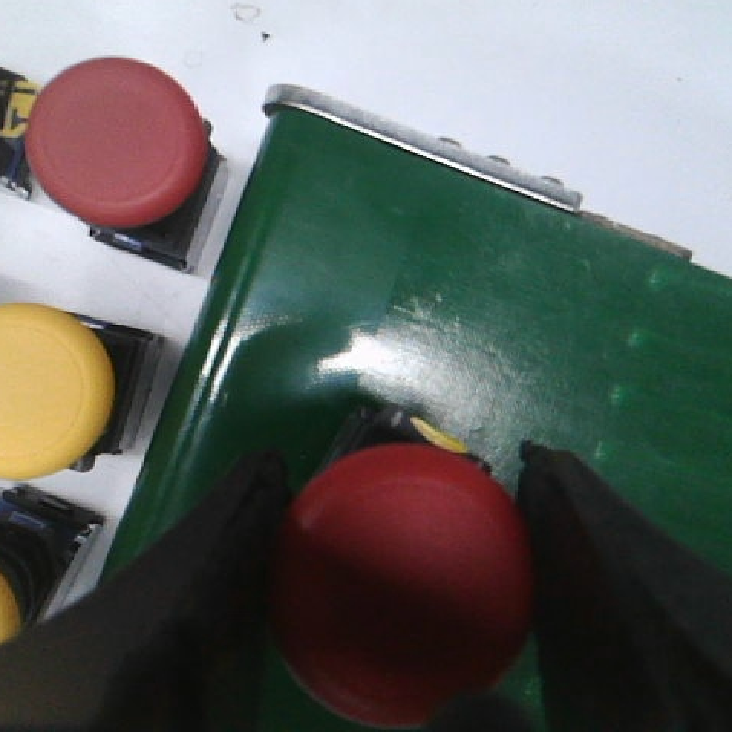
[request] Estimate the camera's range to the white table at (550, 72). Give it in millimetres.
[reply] approximately 262 millimetres
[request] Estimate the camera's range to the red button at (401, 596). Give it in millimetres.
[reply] approximately 106 millimetres
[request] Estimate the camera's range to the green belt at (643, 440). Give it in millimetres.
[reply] approximately 187 millimetres
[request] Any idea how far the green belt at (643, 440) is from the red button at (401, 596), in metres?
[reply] approximately 0.101 metres
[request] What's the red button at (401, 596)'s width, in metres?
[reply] approximately 0.039 metres
